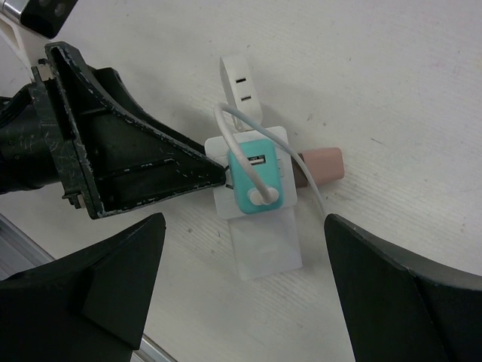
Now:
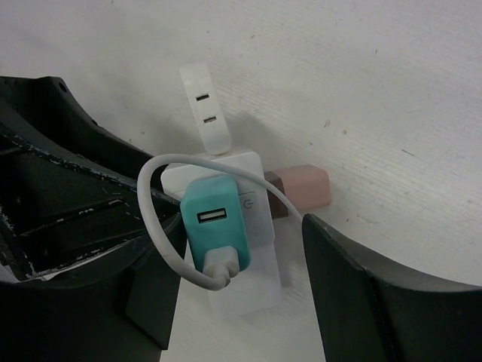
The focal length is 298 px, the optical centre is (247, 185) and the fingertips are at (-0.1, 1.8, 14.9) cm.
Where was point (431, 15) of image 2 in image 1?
[393, 31]
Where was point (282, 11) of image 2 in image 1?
[273, 26]
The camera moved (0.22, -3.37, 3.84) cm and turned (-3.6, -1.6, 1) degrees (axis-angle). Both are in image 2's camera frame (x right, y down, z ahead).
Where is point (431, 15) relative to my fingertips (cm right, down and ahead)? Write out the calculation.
In image 1: (393, 31)
Lens distortion: small
Corrected for the turn = (393, 31) rotated by (3.6, 1.6, -1) degrees = (406, 1)
Disparity in x = 406 - 431 = -25 px
Pixels from centre = 406 - 247 = 159 px
Depth = (focal length · move right - pixels from centre · move ahead) / disparity = (298 · 0.22 - 159 · 3.84) / (-25) = (65.56 - 610.56) / (-25) = -545 / (-25) = 21.8 cm
Right of the camera ≈ 13.8 cm
Down from the camera ≈ -12.7 cm
Offset = (right, down, depth) - fingertips = (13.8, -12.7, 21.8) - (-0.1, 1.8, 14.9) = (13.9, -14.5, 6.9) cm
Would the fingertips close on that exact spot? no
